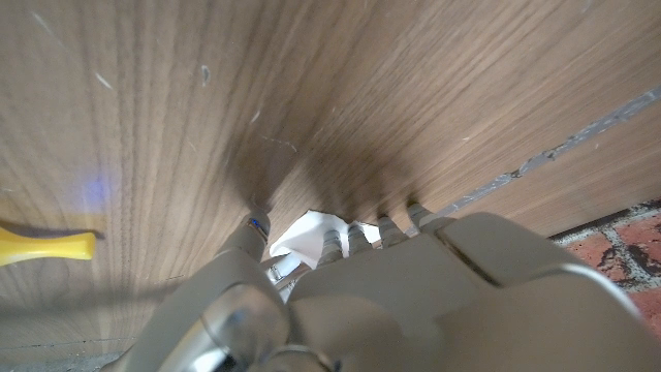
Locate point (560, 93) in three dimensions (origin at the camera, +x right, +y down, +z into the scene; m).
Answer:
(0.091, -0.035, 0.089)

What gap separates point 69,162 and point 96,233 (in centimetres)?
4.9

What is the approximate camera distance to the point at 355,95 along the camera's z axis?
3.02 inches

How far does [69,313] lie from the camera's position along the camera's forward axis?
0.620 feet

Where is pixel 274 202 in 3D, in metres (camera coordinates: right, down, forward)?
(-0.026, 0.004, 0.115)

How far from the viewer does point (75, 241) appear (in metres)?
0.11

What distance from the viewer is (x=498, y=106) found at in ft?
0.29

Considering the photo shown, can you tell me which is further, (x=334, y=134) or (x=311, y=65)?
(x=334, y=134)

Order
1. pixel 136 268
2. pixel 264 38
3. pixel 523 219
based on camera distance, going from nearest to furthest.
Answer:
1. pixel 264 38
2. pixel 136 268
3. pixel 523 219

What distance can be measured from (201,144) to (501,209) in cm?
18.0

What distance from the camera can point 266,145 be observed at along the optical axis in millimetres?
87

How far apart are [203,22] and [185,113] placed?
2.7cm

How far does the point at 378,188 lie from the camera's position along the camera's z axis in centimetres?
11.9

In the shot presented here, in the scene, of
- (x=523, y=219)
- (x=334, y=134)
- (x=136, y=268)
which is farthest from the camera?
(x=523, y=219)

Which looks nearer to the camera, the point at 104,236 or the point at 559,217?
the point at 104,236

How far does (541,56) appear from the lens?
0.08 metres

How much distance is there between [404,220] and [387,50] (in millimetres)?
102

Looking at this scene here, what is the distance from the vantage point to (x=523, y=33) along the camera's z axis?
0.07 metres

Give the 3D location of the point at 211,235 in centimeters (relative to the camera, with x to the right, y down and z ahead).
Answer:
(-6.5, 2.2, 13.0)

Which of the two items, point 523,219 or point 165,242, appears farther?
point 523,219

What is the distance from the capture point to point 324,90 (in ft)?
0.24

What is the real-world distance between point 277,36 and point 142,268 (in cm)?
16.1

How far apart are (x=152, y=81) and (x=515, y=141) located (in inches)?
5.60
